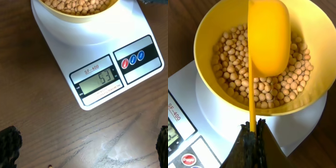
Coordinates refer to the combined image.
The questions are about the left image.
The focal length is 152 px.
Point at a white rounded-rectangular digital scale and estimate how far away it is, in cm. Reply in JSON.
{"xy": [80, 46], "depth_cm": 21.7}
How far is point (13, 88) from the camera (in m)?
0.23
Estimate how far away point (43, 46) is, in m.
0.23
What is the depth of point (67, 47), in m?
0.21
